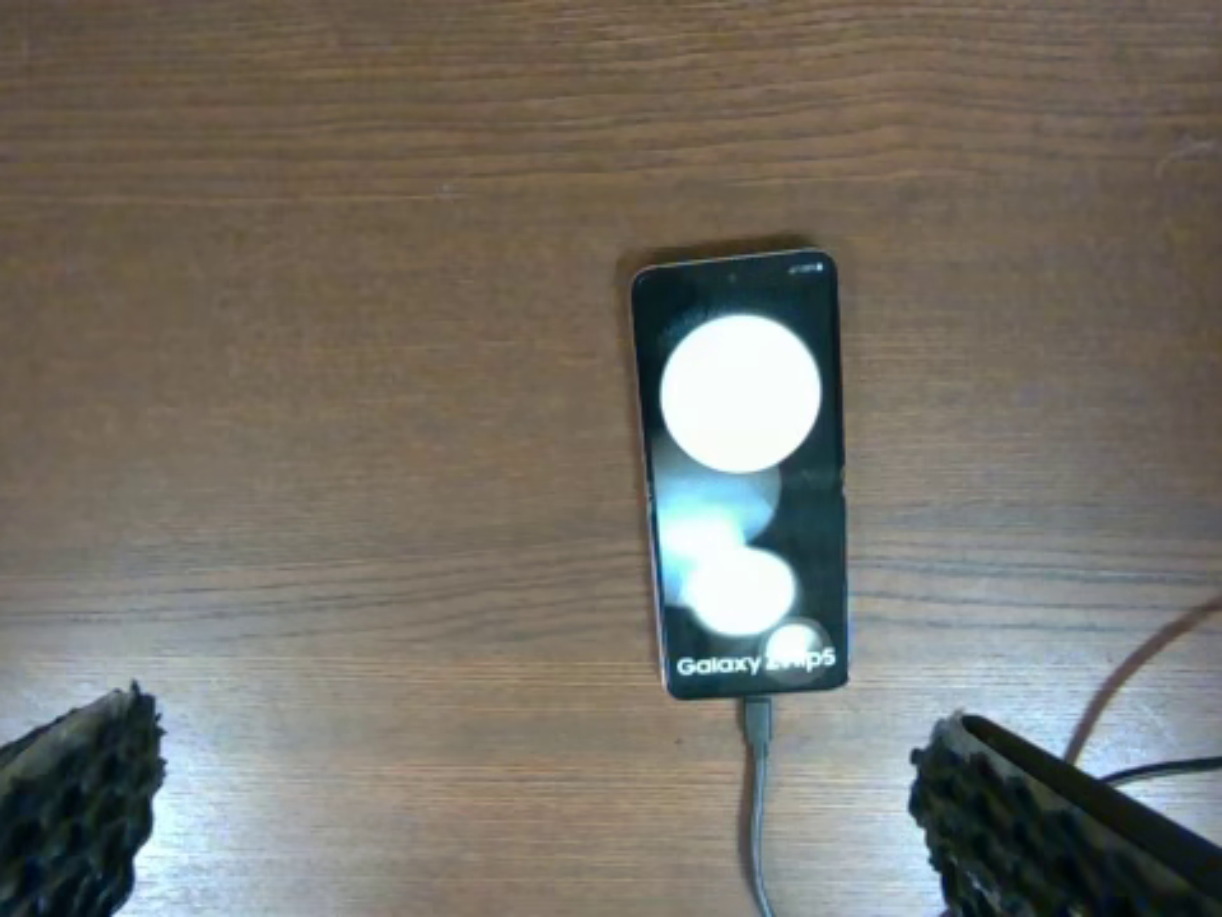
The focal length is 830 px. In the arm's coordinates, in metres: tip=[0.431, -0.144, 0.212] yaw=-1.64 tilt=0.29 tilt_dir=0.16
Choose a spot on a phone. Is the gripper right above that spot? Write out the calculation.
Phone: at (739, 373)
Where the gripper would land: (594, 449)
Error right in the picture ~ 0.050 m
Error up in the picture ~ 0.030 m
Picture right, in the arm's axes = (cos(yaw), sin(yaw)) = (cos(-1.64), sin(-1.64)) = (-0.069, -0.998)
Picture up, in the arm's axes = (-sin(yaw), cos(yaw)) = (0.998, -0.069)
Move = error right * picture right + error up * picture up = 0.050 * (-0.069, -0.998) + 0.030 * (0.998, -0.069) = (0.026, -0.052) m
Target = tip + move = (0.431, -0.144) + (0.026, -0.052) = (0.457, -0.196) m
Distance to move = sqrt(0.026**2 + (-0.052)**2) = 0.058 m
Lined up (within 0.02 m)? 0.058 >= 0.02, so no
